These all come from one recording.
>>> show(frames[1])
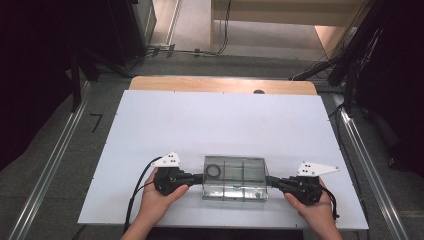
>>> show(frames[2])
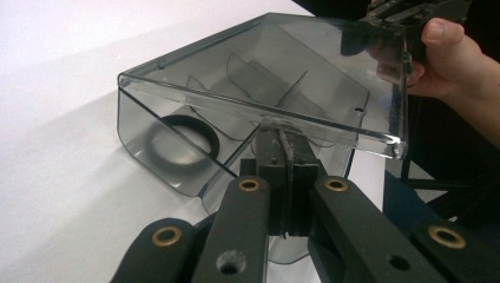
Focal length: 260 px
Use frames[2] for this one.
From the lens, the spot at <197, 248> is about 6.0 cm away.
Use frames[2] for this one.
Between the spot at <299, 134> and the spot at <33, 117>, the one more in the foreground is the spot at <299, 134>.
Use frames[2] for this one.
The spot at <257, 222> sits 5.9 cm from the camera.
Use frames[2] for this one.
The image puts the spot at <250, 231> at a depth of 5.6 cm.
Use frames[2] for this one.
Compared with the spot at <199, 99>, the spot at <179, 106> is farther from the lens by 8.2 cm.
